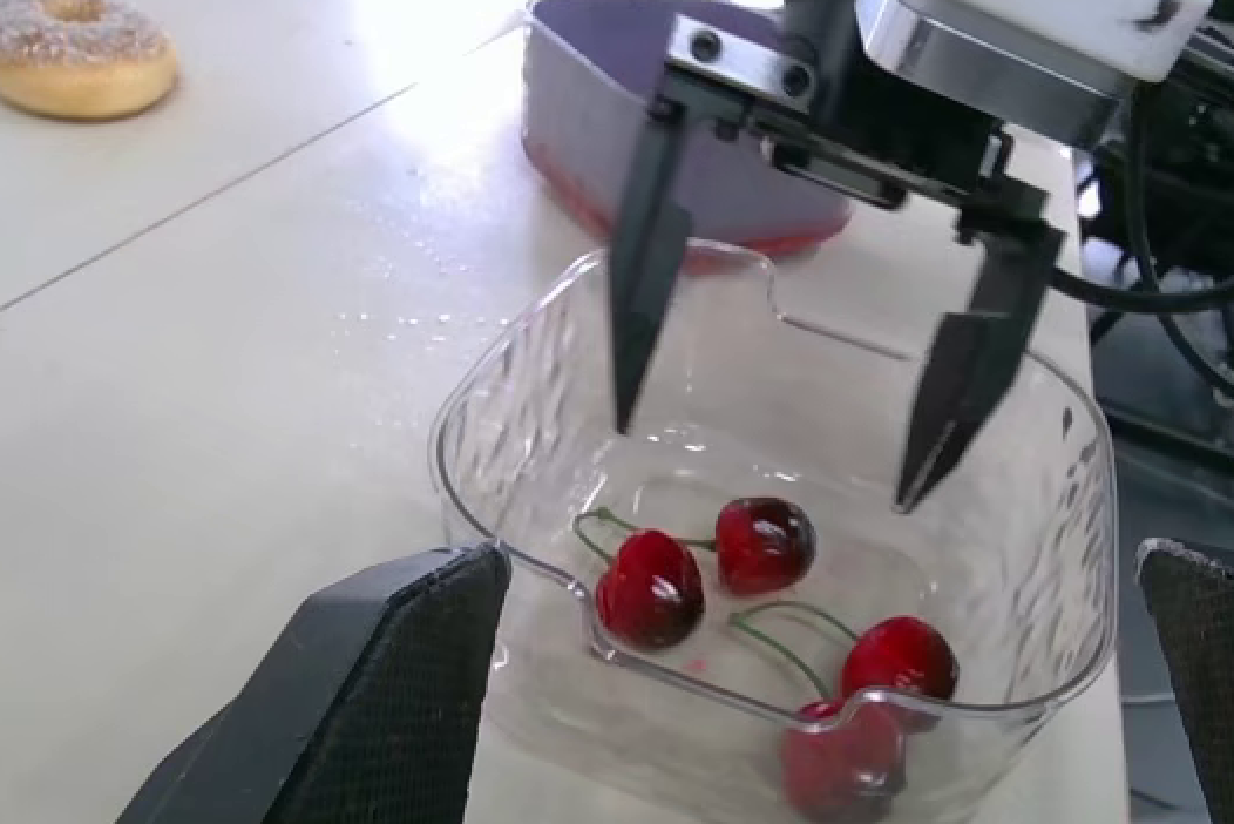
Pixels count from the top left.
Question: Tell me the distance from the viewpoint to the green stem at x=768, y=606.
Options: 27.5cm | 42.0cm
Answer: 27.5cm

Question: Distance from the bowl at x=1012, y=592 to the green stem at x=768, y=606?
Options: 2.7cm | 4.6cm | 13.1cm | 7.7cm
Answer: 7.7cm

Question: How far should the jaws open to grab the cherry at x=768, y=536?
Options: 6.2cm | 1.3cm | 2.9cm
Answer: 2.9cm

Question: How far does the camera sit from the cherry at x=768, y=536?
Options: 26.2cm | 14.0cm | 49.0cm
Answer: 26.2cm

